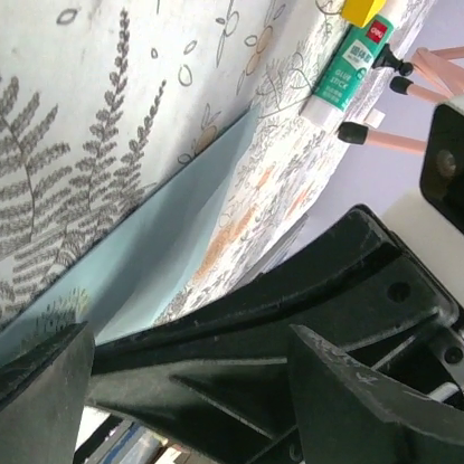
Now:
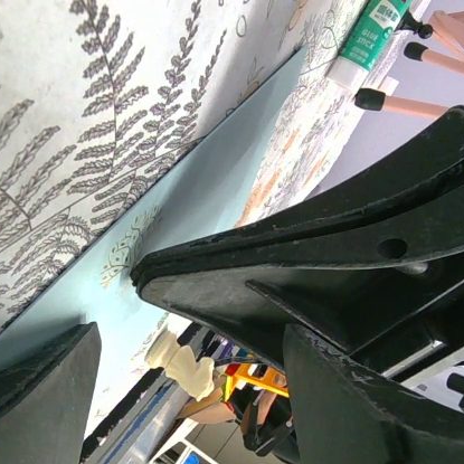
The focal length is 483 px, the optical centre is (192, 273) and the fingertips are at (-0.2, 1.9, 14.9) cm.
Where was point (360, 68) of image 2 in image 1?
[334, 108]
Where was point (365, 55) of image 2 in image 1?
[338, 94]
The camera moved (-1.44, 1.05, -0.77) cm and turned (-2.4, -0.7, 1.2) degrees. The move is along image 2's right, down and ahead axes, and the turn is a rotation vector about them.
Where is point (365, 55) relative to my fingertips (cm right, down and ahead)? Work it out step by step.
In image 1: (338, 94)
Lens distortion: small
Corrected for the turn = (338, 94) rotated by (2.4, 0.7, -1.2) degrees = (343, 67)
Disparity in x = 343 - 365 = -22 px
Pixels from centre = 343 - 192 = 151 px
Depth = (focal length * move right - pixels from centre * move ahead) / disparity = (483 * (-1.44) - 151 * (-0.77)) / (-22) = (-695.52 - (-116.27)) / (-22) = -579.25 / (-22) = 26.3 cm
Right of the camera: about 9.6 cm
Down from the camera: about -12.1 cm
Offset = (right, down, depth) - fingertips = (9.6, -12.1, 26.3) - (-0.2, 1.9, 14.9) = (9.8, -14.0, 11.4) cm
Between the fingers? no
